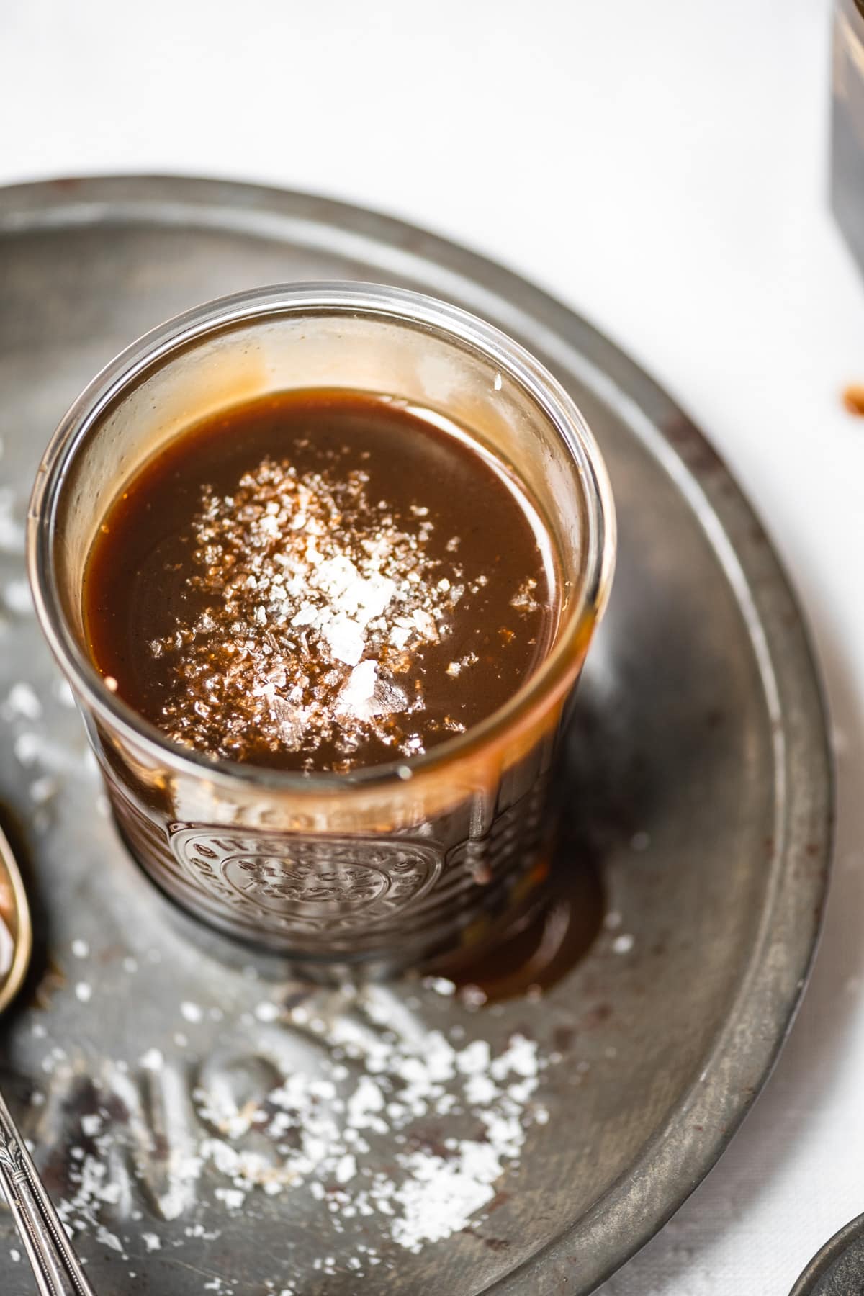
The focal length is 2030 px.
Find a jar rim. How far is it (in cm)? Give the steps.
Pixel: (374, 307)
Edges: (32, 499), (613, 546)
Span in pixels = √((613 − 32)² + (546 − 499)²) = 583 px
Physical span ≈ 7.4 cm
Distance from the camera = focal length × physical span / span in pixels = 2030 × 7.4 / 583 = 25.8 cm
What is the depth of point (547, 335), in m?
0.31
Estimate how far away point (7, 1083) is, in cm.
27.7
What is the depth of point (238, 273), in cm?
31.8
